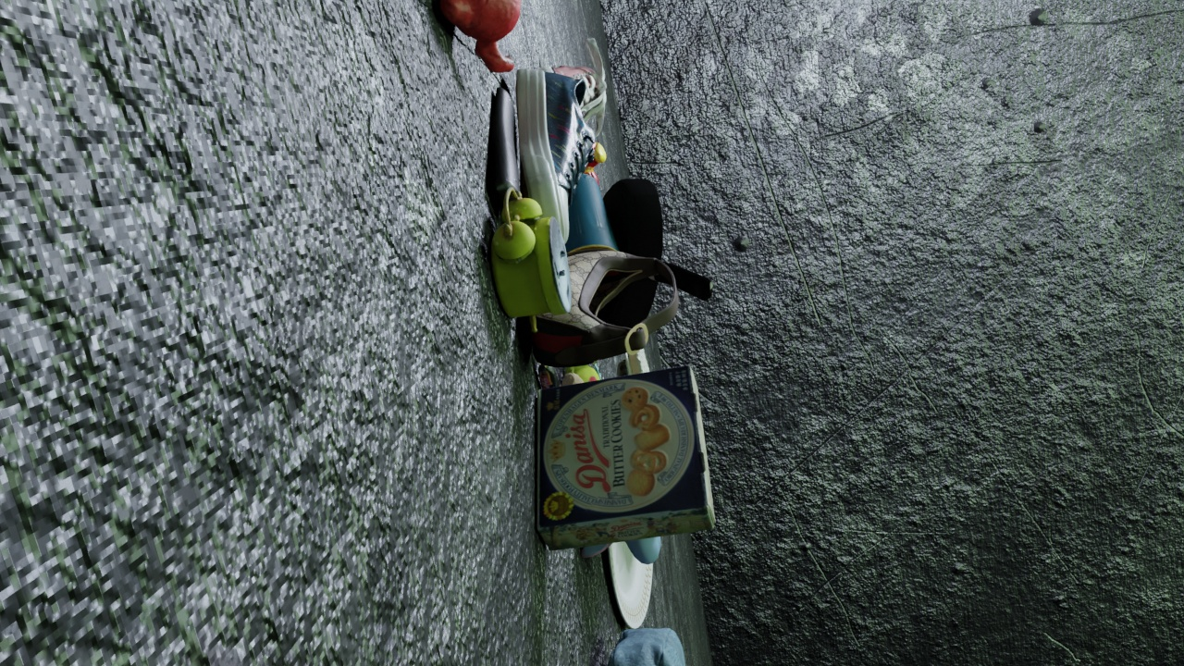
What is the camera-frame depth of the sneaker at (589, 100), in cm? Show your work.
Edges: (548, 68), (599, 134)
Actual size parallel to the image plane ≈ 10.7 cm
Size in pixels = √((599 − 548)² + (134 − 68)²) = 83 px
Focal length ≈ 850 px
Distance = focal length × actual size ÷ size in pixels = 850 × 10.7 ÷ 83 = 109.6 cm
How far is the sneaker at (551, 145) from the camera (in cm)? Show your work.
Edges: (554, 72), (565, 239)
Actual size parallel to the image plane ≈ 16.4 cm
Size in pixels = √((565 − 554)² + (239 − 72)²) = 167 px
Distance = focal length × actual size ÷ size in pixels = 850 × 16.4 ÷ 167 = 83.5 cm
